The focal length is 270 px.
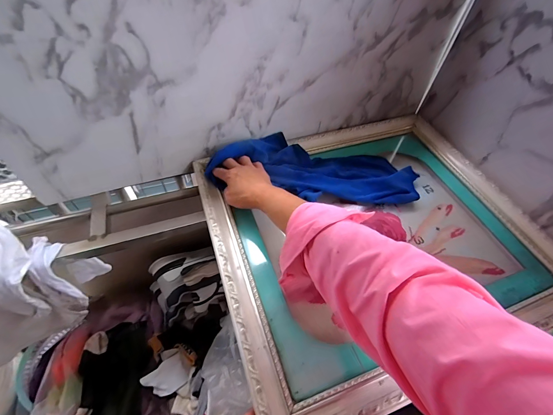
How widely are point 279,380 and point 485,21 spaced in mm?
682

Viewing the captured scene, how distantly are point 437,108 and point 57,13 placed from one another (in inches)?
27.19

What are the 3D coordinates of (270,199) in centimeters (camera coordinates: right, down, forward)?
(-0.8, -1.2, 38.9)

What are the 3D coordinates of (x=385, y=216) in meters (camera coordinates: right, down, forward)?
(0.199, 0.017, 0.501)

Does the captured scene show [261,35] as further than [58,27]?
Yes

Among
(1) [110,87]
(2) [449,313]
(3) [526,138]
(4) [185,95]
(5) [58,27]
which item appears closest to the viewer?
(2) [449,313]

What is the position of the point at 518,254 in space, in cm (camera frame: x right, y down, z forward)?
(40.2, 7.8, 45.5)

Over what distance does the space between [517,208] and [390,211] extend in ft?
0.721

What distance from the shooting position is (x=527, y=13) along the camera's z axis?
0.437 metres

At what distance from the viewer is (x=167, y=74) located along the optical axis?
40.7 cm

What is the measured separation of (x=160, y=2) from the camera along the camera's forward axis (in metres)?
0.339

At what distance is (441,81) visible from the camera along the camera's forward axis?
1.962 ft

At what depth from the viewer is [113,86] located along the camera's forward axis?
394mm

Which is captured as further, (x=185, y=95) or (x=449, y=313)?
(x=185, y=95)

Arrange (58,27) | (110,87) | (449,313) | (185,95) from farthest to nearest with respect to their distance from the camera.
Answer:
(185,95) → (110,87) → (58,27) → (449,313)

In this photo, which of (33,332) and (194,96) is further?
(33,332)

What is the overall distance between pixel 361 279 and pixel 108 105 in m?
0.426

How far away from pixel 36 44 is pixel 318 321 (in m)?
0.504

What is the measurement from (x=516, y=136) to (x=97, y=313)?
3.299 feet

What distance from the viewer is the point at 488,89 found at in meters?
0.522

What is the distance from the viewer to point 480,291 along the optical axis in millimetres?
229

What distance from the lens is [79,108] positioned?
39.7 centimetres

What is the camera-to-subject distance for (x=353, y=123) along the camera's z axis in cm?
62.0
